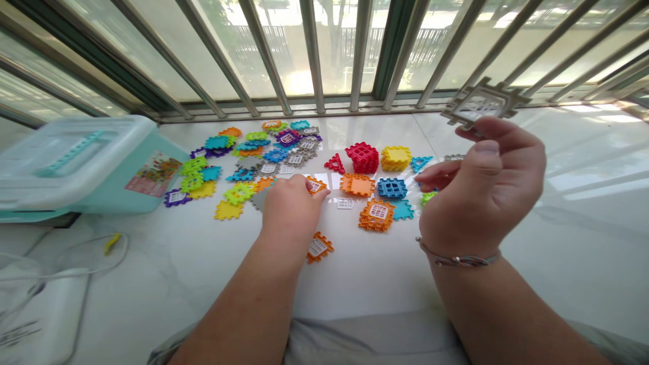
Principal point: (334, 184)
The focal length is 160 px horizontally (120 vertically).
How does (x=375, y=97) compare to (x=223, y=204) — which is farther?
(x=375, y=97)

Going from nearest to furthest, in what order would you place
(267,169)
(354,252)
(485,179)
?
(485,179), (354,252), (267,169)

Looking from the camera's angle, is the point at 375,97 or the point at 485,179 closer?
the point at 485,179

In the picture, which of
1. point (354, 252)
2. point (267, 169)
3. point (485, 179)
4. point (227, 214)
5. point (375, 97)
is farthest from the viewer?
point (375, 97)

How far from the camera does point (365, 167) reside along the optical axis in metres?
0.33

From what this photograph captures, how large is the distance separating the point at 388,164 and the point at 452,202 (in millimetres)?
233

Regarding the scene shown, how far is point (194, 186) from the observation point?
0.34m

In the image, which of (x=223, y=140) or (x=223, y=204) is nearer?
(x=223, y=204)

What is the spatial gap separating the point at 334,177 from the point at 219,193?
0.25 metres

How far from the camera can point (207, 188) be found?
34.1cm

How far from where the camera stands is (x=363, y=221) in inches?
11.13

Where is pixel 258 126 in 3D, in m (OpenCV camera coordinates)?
(-0.228, -0.232, 0.471)

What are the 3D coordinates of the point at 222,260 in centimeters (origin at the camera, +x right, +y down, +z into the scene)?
(-19.4, 17.2, 27.1)

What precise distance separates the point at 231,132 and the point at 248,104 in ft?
0.36

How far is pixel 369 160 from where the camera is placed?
304 millimetres

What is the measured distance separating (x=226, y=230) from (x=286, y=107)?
0.44 metres

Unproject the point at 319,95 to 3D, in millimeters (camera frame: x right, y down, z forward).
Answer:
(-41, -316, 418)

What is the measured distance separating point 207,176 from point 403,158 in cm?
43.4

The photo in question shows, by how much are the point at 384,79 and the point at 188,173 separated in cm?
59.2

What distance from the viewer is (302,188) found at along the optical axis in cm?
23.1

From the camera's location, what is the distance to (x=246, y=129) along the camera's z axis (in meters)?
0.46

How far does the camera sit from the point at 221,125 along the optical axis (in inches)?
18.66

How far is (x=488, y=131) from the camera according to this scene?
5.30 inches
